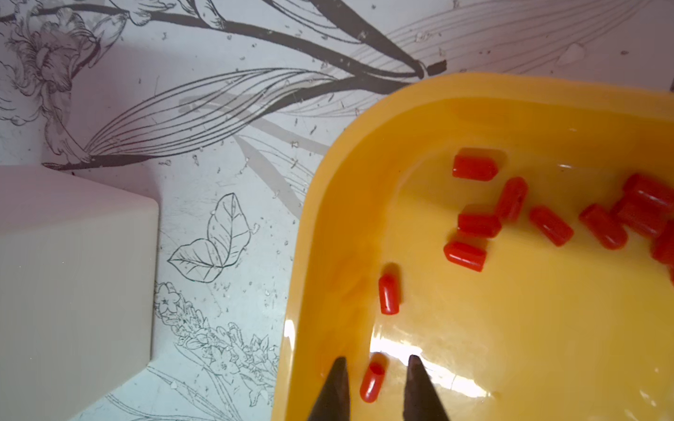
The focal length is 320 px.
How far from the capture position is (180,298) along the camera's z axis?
0.713 ft

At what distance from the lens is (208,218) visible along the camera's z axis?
0.200 metres

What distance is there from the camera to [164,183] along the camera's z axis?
0.208 metres

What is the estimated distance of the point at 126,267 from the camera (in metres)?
0.200

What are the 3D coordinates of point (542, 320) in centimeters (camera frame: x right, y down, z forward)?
(9.3, 4.6, 13.6)

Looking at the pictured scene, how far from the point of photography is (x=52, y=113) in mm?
235

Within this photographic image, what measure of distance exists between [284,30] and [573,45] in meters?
0.134

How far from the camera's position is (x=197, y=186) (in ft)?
0.655

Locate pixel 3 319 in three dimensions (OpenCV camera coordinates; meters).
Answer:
(-0.138, 0.042, 0.154)

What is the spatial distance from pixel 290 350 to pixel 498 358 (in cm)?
10.1

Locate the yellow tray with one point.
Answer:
[567, 89]

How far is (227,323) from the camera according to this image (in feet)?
0.677

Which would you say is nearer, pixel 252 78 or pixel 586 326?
pixel 586 326

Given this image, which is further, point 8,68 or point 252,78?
point 8,68

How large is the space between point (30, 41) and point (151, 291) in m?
0.175

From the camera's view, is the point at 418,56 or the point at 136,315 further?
the point at 136,315

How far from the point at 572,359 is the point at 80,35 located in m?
0.323

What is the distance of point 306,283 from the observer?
106mm
